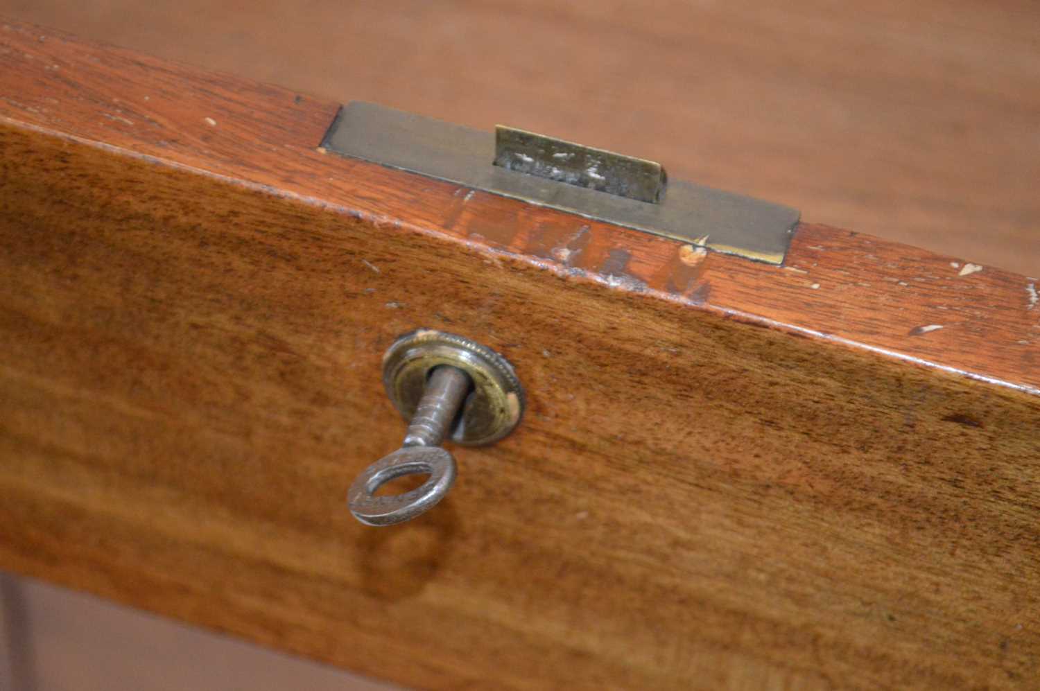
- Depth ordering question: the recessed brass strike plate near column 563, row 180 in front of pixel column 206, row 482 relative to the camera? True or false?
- True
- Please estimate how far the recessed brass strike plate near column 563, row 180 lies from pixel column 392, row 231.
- Approximately 2.5 cm
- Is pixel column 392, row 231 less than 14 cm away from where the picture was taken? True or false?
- False
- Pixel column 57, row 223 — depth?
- Approximately 21.4 cm
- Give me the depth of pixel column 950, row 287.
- Approximately 19.6 cm
